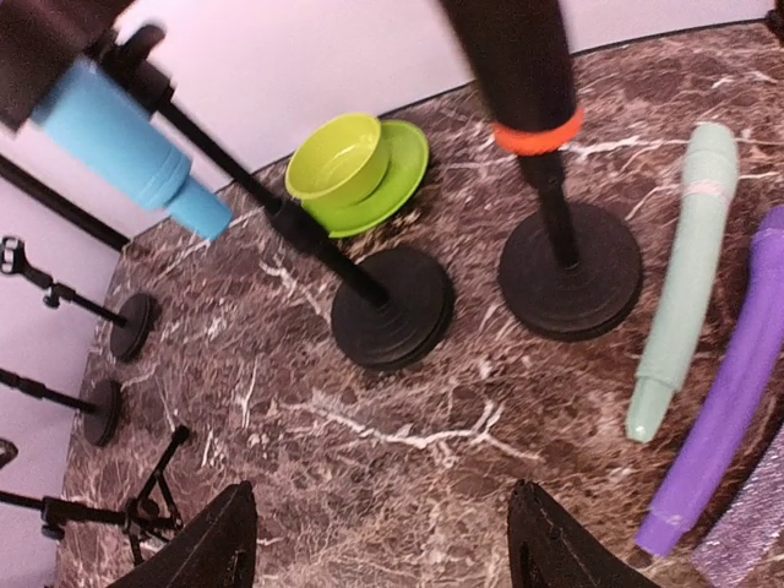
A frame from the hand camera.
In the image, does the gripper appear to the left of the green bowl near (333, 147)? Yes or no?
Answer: No
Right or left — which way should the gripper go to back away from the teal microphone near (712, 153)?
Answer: left
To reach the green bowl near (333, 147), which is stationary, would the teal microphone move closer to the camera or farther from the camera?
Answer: farther
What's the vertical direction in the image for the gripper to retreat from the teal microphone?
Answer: down
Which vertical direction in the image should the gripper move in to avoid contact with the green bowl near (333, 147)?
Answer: down
